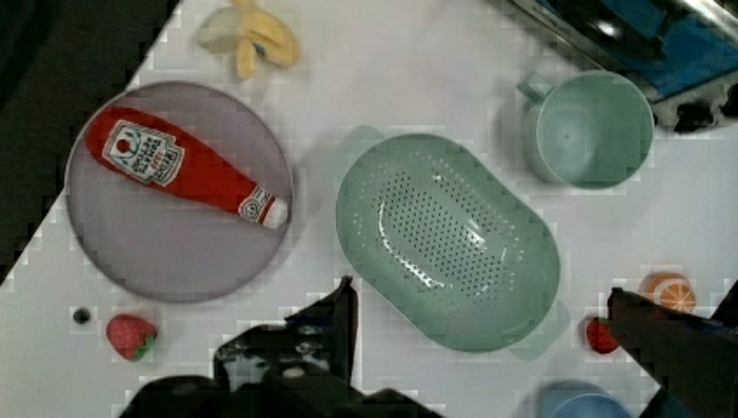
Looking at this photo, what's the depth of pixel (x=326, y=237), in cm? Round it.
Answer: ~59 centimeters
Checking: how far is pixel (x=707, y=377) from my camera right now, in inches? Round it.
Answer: ~5 inches
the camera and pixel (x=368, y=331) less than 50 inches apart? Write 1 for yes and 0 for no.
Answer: 1
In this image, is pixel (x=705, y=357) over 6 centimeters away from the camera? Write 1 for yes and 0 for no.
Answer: 1
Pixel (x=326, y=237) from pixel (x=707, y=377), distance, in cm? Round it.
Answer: ~48 centimeters
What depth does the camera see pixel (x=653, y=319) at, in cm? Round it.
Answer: ~15 centimeters
